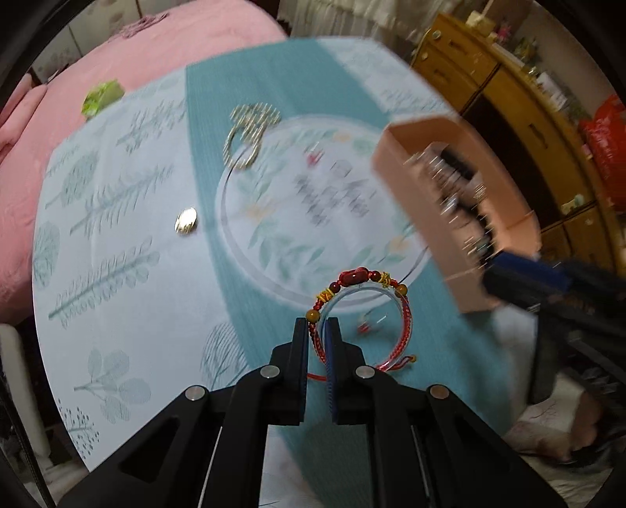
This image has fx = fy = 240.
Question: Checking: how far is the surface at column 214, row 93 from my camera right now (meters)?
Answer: 0.234 meters

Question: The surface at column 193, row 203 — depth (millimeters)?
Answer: 195 millimeters

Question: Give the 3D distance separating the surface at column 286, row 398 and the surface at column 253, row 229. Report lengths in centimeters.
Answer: 14.8 centimeters

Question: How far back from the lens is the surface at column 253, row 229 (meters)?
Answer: 0.194 meters

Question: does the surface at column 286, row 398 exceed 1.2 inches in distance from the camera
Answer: Yes

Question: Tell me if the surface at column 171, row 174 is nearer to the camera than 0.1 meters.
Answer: No

